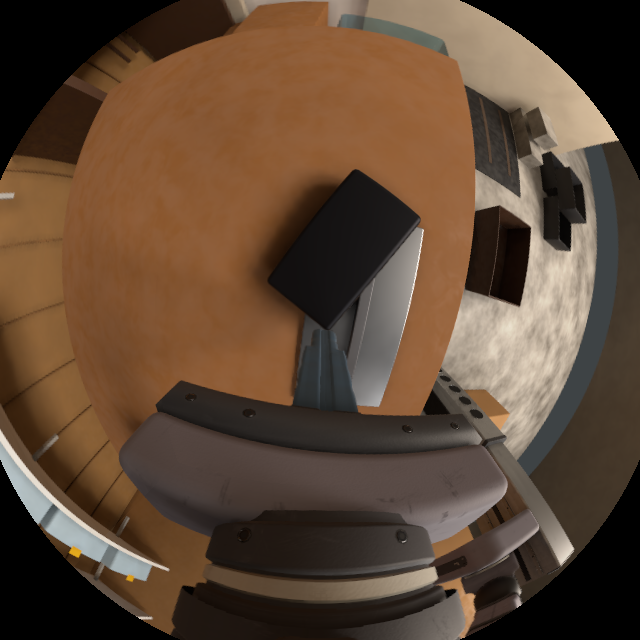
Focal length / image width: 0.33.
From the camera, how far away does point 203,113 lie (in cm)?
17.4

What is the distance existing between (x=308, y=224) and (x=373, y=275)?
3.30 inches

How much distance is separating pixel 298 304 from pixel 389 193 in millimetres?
151

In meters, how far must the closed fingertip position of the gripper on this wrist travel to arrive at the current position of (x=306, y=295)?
0.050

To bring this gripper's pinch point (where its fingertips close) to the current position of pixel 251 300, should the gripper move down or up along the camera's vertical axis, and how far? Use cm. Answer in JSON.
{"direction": "up", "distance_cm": 4.6}

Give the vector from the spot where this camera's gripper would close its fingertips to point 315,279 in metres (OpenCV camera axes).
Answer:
(-0.007, -0.062, 0.004)

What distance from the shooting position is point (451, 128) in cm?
17.7

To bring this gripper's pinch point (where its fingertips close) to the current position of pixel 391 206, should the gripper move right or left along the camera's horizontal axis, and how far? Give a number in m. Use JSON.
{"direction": "right", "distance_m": 0.069}

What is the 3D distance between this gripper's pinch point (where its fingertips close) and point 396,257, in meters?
0.134

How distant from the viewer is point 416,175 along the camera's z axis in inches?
8.17

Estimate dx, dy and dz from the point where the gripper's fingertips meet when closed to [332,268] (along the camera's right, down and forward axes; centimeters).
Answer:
(1.0, -7.3, -0.1)

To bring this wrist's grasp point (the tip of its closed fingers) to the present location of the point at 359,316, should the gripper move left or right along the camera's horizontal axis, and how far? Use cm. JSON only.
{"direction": "right", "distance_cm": 4.4}

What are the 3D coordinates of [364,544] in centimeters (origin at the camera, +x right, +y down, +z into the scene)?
(0.8, 4.1, 2.2)

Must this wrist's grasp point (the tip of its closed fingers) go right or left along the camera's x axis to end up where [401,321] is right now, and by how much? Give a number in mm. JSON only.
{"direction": "right", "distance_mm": 102}

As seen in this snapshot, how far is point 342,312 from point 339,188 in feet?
0.426

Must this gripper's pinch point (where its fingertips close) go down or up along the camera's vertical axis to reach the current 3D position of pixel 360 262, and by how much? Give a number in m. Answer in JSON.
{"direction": "up", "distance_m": 0.078}

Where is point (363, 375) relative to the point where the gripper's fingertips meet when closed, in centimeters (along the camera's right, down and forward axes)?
(5.7, 5.5, 7.0)

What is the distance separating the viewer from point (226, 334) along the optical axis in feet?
0.887

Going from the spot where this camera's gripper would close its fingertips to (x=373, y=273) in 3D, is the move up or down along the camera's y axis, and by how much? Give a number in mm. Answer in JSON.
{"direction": "up", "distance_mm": 67}

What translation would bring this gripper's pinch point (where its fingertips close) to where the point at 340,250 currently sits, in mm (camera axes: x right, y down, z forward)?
(18, -90, -7)
